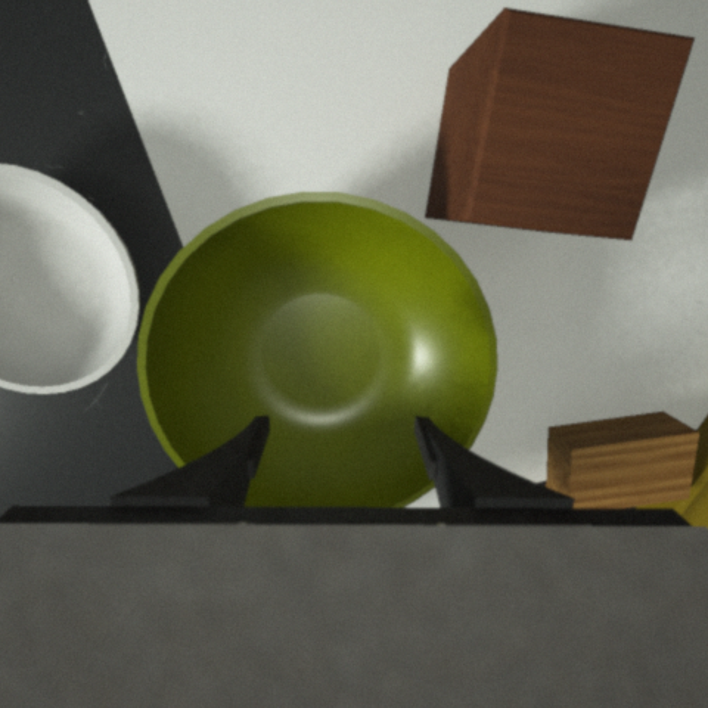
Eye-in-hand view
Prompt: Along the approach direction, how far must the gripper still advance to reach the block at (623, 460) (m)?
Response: Around 0.057 m

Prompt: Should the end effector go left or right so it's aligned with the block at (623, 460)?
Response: Right

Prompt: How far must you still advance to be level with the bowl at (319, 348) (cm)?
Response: Around 6.8 cm

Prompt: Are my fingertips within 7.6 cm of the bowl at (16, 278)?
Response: No

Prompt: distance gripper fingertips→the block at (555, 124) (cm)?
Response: Around 10.8 cm

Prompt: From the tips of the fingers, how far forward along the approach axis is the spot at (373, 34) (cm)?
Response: Around 7.4 cm

